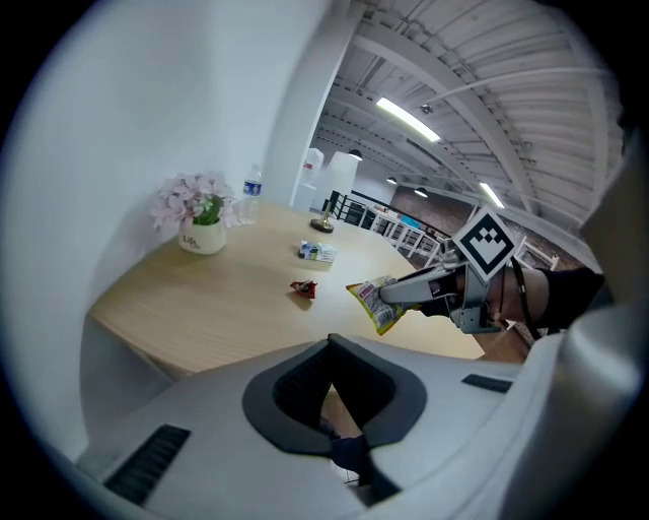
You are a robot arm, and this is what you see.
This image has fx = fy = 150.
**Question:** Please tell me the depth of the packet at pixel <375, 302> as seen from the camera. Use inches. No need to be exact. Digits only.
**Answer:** 8

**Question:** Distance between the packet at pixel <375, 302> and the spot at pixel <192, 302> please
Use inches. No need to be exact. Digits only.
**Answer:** 12

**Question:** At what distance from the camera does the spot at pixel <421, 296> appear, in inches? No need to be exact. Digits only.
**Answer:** 7

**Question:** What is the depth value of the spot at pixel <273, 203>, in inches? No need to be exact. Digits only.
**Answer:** 36

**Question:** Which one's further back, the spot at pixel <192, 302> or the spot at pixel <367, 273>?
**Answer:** spot at pixel <367, 273>

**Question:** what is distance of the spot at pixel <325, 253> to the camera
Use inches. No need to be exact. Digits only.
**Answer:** 19

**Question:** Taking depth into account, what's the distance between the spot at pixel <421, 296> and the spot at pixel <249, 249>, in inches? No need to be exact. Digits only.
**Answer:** 17

